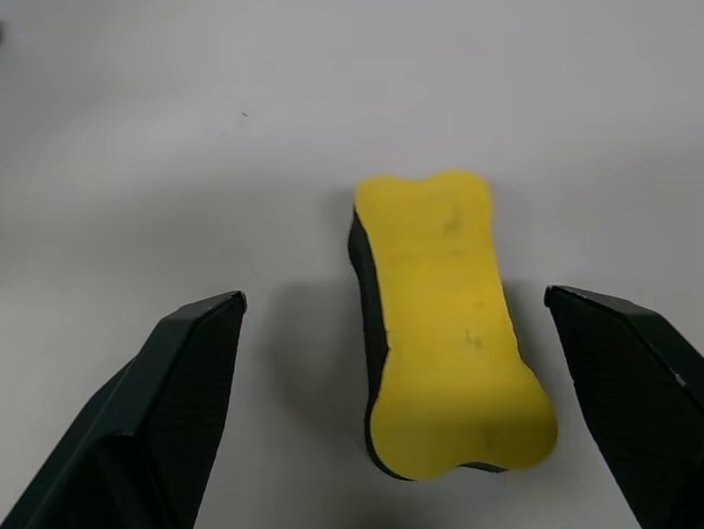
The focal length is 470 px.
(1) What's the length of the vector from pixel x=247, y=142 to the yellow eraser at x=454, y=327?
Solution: 0.086 m
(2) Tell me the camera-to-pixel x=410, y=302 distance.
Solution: 0.099 m
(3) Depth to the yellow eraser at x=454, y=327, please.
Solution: 0.097 m
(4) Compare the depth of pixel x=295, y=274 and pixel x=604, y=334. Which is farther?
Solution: pixel x=295, y=274
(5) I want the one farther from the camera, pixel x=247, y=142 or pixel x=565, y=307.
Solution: pixel x=247, y=142
